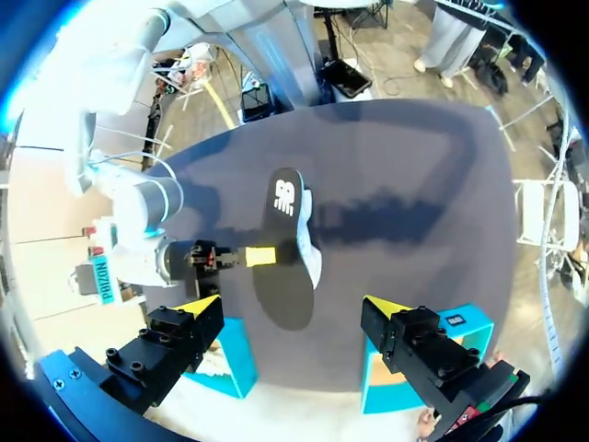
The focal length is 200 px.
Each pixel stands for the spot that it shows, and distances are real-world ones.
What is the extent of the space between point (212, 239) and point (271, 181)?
40.6cm

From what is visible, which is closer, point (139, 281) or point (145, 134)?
point (139, 281)

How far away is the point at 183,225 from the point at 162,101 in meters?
2.377

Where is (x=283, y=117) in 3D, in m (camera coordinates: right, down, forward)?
(-0.028, -0.328, 0.526)

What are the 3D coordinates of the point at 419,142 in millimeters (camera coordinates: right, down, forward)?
(350, -231, 422)

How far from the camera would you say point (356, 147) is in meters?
0.474

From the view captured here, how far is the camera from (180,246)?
271 mm

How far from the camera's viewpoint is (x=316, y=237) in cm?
51.6

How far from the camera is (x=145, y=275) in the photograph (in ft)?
0.889

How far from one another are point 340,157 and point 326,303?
403mm

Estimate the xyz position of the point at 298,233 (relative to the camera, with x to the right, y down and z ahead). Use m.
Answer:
(0.008, 0.011, 0.281)

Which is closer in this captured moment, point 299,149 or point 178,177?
point 299,149

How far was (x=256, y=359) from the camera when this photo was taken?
595 millimetres

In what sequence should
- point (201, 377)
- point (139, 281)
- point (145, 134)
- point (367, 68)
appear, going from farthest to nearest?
point (145, 134) → point (367, 68) → point (201, 377) → point (139, 281)

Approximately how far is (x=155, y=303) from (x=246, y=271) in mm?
641

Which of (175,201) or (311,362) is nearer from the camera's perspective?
(175,201)

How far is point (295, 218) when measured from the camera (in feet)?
0.929

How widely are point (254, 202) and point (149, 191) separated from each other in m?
0.308

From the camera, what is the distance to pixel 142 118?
1.583 metres

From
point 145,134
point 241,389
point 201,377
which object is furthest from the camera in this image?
point 145,134

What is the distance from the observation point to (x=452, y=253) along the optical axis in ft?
1.334

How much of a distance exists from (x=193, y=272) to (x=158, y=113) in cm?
263.5

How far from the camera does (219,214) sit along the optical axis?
60.0 centimetres
